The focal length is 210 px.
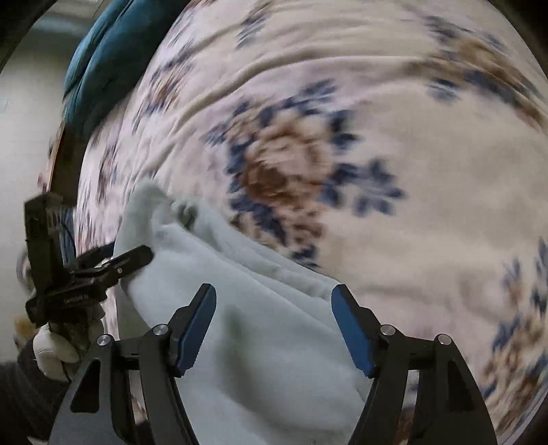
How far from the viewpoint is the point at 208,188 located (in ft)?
0.807

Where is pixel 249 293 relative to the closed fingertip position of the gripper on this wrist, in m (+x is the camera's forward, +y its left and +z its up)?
(0.017, 0.017, -0.007)

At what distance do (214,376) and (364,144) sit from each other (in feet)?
0.729

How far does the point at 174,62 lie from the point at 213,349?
50.8cm

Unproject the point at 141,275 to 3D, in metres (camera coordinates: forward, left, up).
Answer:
(0.162, 0.117, -0.039)

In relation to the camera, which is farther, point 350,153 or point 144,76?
point 144,76

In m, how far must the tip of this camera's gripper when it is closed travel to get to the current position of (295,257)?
0.073

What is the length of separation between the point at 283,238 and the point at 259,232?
0.087 ft

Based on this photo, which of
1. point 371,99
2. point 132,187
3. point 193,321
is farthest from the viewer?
point 132,187

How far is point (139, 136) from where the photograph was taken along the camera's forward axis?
1.120ft

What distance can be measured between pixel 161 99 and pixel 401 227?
0.440 m

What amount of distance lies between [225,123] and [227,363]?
250 millimetres

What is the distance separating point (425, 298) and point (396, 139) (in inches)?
5.60

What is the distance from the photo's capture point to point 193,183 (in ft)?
0.847

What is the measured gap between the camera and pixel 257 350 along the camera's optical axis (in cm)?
13.0

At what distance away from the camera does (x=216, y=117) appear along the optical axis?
24.2cm

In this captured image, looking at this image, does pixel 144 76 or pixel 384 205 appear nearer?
pixel 384 205

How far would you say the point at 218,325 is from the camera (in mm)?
139

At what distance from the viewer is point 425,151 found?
0.142 metres

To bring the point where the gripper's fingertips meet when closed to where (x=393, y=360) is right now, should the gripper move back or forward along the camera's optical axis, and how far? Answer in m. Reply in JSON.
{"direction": "back", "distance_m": 0.074}

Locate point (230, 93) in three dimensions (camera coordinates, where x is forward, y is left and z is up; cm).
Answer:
(23.2, 5.5, 18.0)

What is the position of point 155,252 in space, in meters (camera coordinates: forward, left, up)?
(0.176, 0.108, -0.019)

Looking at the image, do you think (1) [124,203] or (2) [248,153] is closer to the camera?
(2) [248,153]

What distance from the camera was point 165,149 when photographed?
0.289 m

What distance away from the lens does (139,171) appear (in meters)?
0.325

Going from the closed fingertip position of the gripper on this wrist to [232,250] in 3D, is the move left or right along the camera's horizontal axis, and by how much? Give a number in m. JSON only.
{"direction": "left", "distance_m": 0.038}

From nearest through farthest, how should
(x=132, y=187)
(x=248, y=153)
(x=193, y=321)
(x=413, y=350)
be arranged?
(x=413, y=350) < (x=193, y=321) < (x=248, y=153) < (x=132, y=187)
